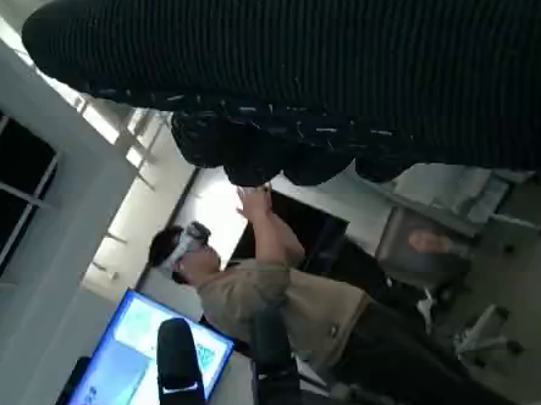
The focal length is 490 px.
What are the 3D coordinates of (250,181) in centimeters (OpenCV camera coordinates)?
(-0.5, -0.5, 12.7)

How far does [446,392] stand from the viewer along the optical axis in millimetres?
1281

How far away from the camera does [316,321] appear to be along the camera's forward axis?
51.22 inches

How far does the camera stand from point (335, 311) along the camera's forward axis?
4.289 feet

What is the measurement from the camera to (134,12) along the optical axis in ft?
0.26

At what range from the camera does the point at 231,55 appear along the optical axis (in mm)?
75

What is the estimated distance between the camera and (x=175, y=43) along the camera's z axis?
7.8 centimetres

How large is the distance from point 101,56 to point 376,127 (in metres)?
0.05

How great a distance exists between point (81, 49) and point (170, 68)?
17 millimetres

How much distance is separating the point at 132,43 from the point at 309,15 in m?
0.03

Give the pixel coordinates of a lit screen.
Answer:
[149,361]

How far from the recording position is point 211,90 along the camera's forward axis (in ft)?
0.26

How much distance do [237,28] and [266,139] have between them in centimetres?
4.8

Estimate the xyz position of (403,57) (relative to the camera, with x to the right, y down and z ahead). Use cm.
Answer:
(1.7, -1.9, 6.6)

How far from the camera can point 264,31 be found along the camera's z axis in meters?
0.07
